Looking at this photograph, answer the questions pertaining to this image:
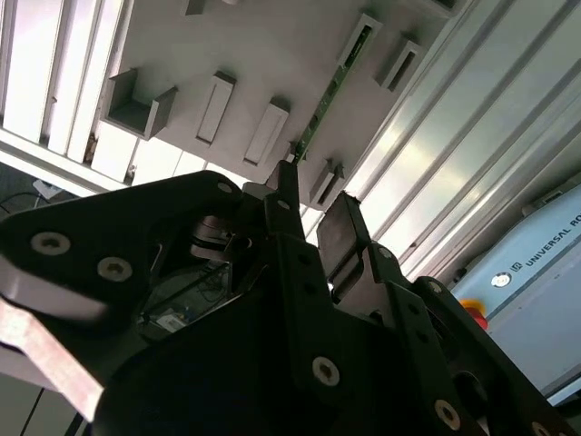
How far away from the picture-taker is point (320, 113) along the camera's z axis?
28.8cm

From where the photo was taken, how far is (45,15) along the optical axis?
0.27 metres

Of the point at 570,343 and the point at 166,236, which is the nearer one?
the point at 166,236

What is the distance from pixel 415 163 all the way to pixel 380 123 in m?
0.05

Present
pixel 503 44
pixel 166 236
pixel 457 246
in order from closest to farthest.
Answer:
pixel 166 236
pixel 503 44
pixel 457 246

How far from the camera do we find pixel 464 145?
307 mm

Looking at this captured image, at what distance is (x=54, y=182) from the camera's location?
0.34m

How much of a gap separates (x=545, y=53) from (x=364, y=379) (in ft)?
0.99

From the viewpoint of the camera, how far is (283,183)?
14.1 centimetres

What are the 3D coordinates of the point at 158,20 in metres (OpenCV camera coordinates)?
(-0.096, -0.143, 0.261)

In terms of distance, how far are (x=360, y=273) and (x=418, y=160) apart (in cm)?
22.5

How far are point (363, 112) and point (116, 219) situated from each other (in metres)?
0.24

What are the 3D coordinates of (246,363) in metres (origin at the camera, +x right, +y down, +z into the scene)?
(-0.008, 0.028, 0.069)

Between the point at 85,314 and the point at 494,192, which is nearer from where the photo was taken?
the point at 85,314

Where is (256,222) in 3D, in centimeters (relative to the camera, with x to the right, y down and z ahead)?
(-1.1, 0.3, 12.0)

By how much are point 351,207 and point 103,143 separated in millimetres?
266

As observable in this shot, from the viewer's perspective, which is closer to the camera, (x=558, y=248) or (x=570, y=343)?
(x=558, y=248)

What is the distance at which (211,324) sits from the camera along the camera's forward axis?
7.3 centimetres

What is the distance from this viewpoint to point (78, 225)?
75 millimetres

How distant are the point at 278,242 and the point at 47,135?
327 millimetres

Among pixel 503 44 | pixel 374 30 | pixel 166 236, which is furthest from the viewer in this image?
pixel 503 44

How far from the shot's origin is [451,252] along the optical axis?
0.37 meters

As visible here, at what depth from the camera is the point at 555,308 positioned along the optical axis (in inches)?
13.96
